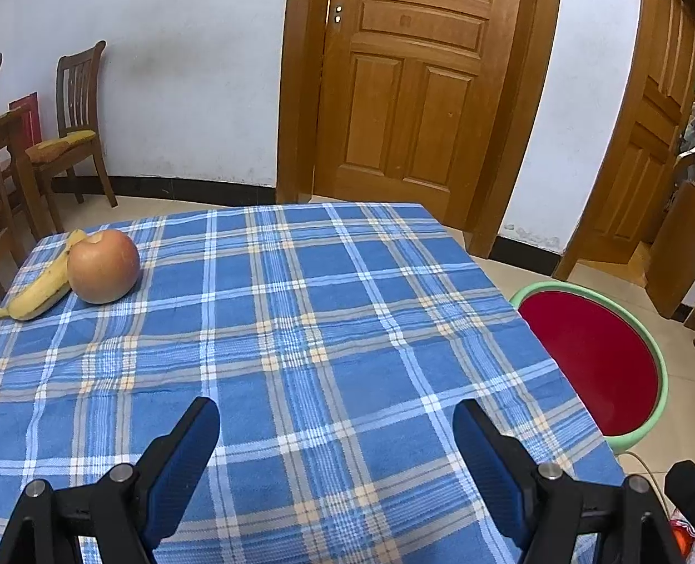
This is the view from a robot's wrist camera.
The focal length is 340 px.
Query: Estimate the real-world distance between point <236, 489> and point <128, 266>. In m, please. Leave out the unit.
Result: 0.212
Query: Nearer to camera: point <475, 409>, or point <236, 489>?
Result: point <475, 409>
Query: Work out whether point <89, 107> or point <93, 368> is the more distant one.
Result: point <89, 107>
